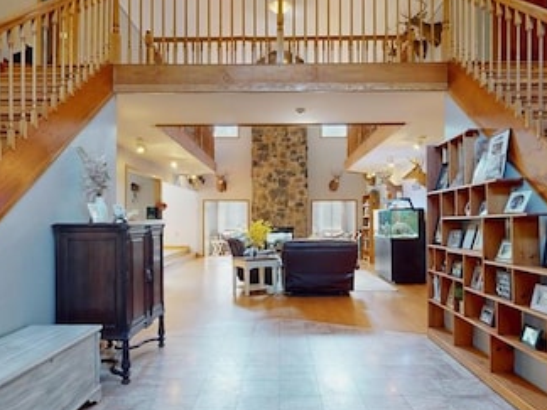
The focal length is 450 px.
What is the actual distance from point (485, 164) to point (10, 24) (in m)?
3.32

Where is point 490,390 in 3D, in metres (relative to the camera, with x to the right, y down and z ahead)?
(1.43, 1.23, 2.93)

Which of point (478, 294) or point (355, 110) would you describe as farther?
point (355, 110)

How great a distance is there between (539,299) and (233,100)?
352 centimetres

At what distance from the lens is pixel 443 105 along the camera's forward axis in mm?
5030

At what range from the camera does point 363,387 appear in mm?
3001

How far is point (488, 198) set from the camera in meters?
3.10

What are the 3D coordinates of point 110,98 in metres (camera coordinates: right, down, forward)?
(-1.59, -1.03, 4.51)

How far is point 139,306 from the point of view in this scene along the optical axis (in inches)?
135

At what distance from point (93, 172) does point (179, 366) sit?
164cm

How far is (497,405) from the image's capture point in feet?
8.87

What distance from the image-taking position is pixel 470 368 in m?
3.29

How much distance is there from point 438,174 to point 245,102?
2.18m

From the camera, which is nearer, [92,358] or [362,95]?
[92,358]

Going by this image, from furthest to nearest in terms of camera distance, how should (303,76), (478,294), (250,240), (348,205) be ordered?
(348,205), (250,240), (303,76), (478,294)

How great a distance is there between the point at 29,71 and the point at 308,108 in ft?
9.43

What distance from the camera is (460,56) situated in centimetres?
440

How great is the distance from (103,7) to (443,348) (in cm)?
457

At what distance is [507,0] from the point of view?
11.4 ft

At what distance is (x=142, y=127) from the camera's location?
618 centimetres

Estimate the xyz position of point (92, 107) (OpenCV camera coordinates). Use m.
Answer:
(-1.57, -0.84, 3.98)

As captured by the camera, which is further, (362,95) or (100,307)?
(362,95)

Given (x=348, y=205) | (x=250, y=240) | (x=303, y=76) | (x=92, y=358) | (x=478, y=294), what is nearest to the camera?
(x=92, y=358)
